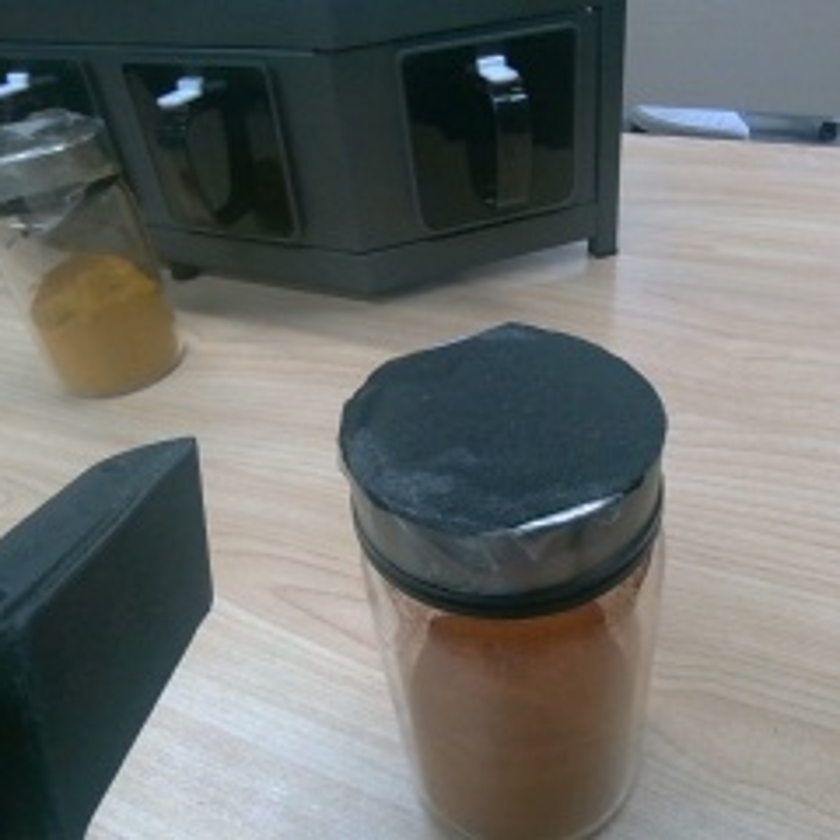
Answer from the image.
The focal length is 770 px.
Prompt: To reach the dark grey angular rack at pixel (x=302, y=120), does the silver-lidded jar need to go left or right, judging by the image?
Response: Right.

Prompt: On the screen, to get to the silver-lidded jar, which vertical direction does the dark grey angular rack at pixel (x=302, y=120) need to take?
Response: Down.

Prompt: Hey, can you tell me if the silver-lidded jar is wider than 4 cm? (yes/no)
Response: Yes.

